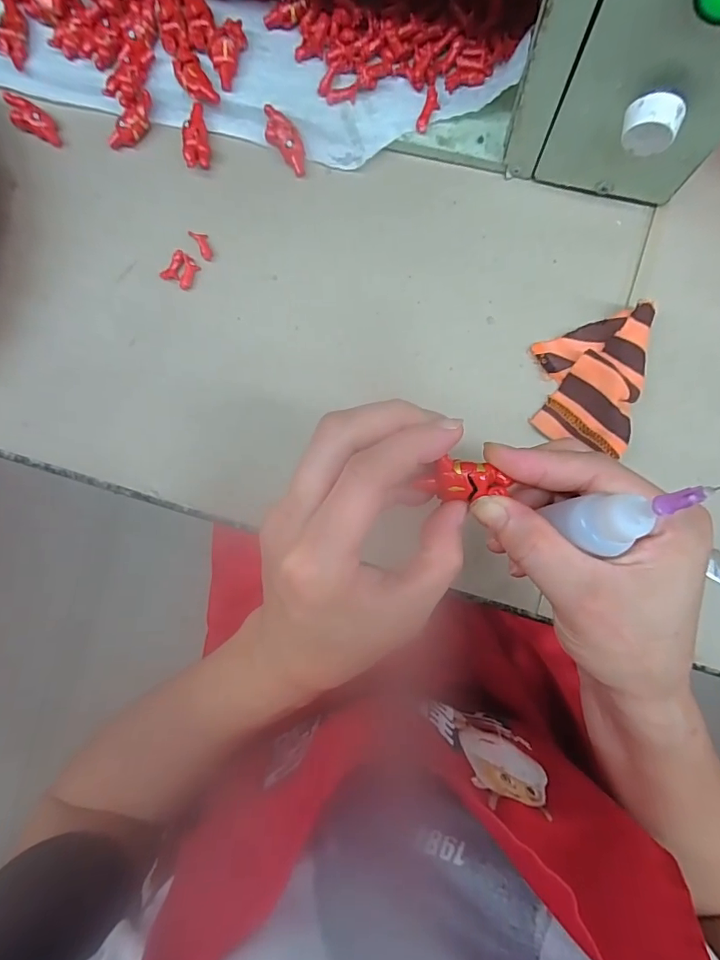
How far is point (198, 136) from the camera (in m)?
0.324
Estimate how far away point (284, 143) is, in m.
0.318
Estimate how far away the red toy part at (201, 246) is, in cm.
33.1
